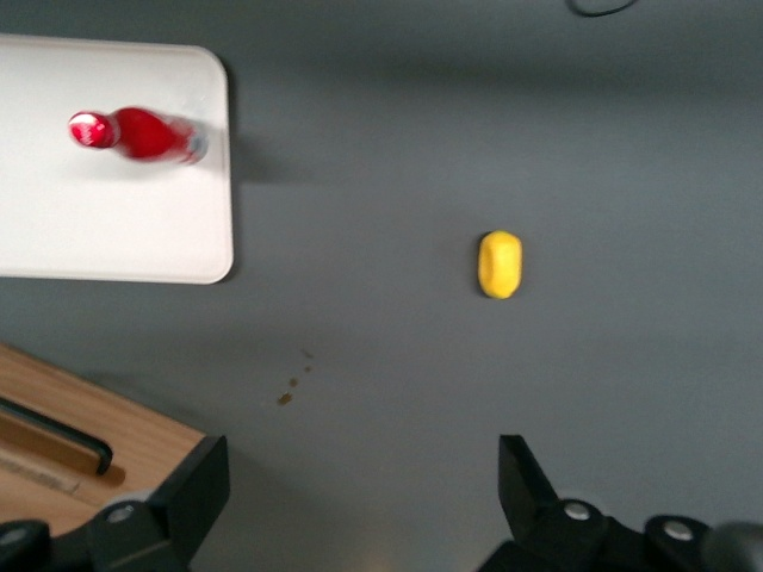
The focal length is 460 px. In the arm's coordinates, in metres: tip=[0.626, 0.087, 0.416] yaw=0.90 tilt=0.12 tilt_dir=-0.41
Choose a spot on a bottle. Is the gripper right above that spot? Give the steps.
Bottle: pixel (141, 134)
Spot straight below the gripper: (369, 246)
Error right in the picture ~ -0.195 m
Error up in the picture ~ 0.129 m
Picture right, in the arm's axes = (cos(yaw), sin(yaw)) = (cos(0.90), sin(0.90)) = (0.622, 0.783)
Picture up, in the arm's axes = (-sin(yaw), cos(yaw)) = (-0.783, 0.622)
Move = error right * picture right + error up * picture up = -0.195 * (0.622, 0.783) + 0.129 * (-0.783, 0.622) = (-0.222, -0.072) m
New position = tip + move = (0.626, 0.087) + (-0.222, -0.072) = (0.404, 0.015) m
Distance to move = sqrt((-0.222)**2 + (-0.072)**2) = 0.233 m
Lined up (within 0.02 m)? 0.233 >= 0.02, so no
